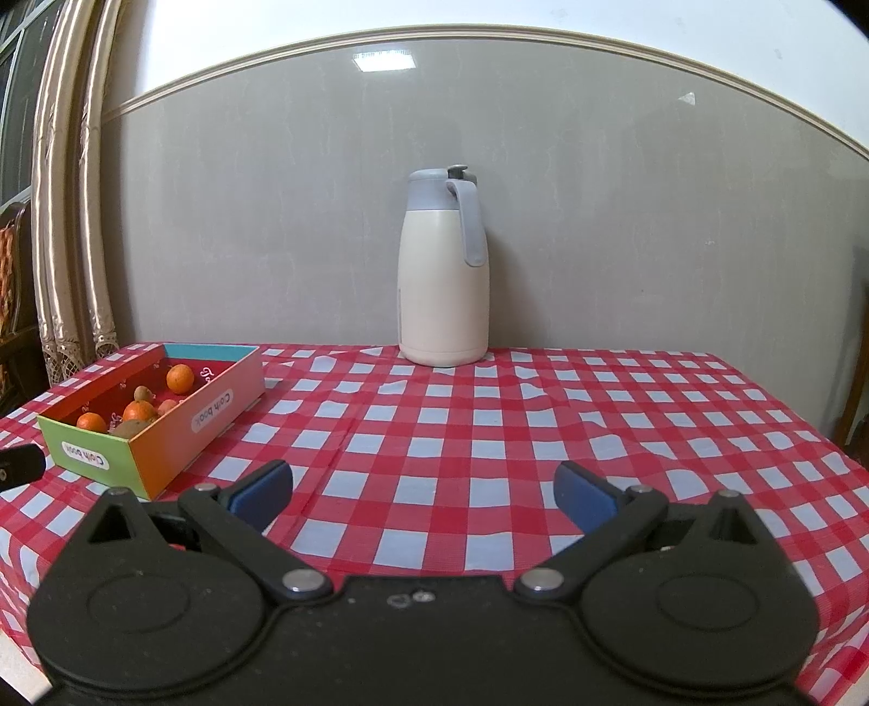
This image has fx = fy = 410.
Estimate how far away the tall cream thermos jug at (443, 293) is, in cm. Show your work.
Actual size ≈ 25.6 cm
Endpoints: (443, 168), (443, 366)
Apparent size = 366 - 168 = 198 px
Distance = focal length · actual size / apparent size = 410 · 25.6 / 198 = 53.0 cm
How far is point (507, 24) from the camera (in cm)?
47.4
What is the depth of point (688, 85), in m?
0.461
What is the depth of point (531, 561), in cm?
22.3
